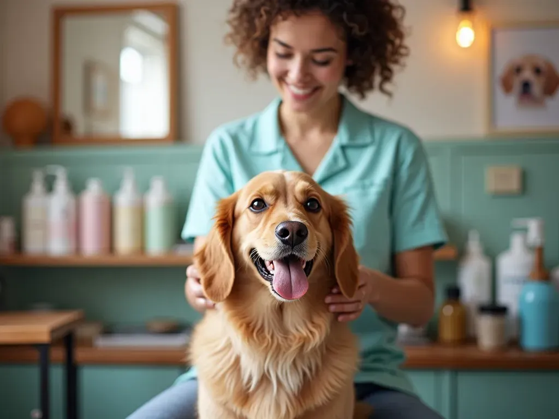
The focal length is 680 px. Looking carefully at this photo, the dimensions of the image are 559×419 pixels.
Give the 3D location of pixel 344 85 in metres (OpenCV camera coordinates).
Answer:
(0.17, -0.32, 1.74)

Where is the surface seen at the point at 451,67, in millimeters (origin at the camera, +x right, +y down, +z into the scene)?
(629, -517, 2494)

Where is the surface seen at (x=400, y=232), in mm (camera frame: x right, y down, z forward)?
(269, 51, 1514)

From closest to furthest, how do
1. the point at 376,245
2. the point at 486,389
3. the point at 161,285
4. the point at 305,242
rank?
the point at 305,242 → the point at 376,245 → the point at 486,389 → the point at 161,285

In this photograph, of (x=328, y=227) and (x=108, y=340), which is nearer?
(x=328, y=227)

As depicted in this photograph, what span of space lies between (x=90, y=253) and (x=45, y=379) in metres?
0.70

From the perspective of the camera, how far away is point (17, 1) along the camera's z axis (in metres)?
2.65

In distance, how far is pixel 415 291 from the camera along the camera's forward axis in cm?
144

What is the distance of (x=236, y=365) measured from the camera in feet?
3.89

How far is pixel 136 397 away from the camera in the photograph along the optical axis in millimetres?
2332

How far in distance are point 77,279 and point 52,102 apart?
690 mm

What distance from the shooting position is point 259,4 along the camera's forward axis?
1.56 meters

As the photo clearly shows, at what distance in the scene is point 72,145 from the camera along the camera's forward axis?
102 inches

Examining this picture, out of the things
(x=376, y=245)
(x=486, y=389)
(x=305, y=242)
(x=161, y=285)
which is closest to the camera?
(x=305, y=242)

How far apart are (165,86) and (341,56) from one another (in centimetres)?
119

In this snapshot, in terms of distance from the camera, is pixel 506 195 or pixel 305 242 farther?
pixel 506 195

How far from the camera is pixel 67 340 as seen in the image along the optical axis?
6.70 feet

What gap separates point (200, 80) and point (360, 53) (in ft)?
3.58

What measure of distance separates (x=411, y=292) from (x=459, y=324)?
1005 mm

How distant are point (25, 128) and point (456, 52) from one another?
161 centimetres

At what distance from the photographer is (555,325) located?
2.22m

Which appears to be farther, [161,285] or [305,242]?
[161,285]

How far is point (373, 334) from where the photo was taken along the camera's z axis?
4.84 ft
